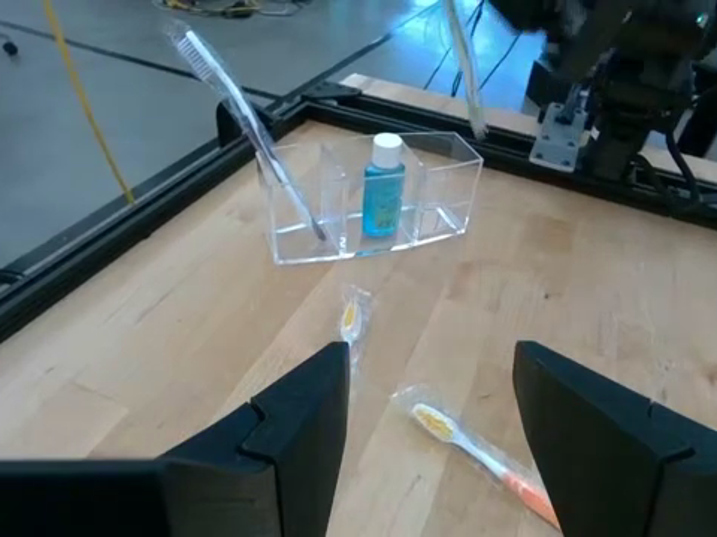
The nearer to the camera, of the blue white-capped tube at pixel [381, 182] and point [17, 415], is point [17, 415].
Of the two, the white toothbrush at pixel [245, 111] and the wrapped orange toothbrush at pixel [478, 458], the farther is the white toothbrush.
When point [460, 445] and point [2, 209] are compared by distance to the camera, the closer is point [460, 445].
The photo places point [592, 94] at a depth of 48 cm.
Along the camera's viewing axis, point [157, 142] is 236 cm out.
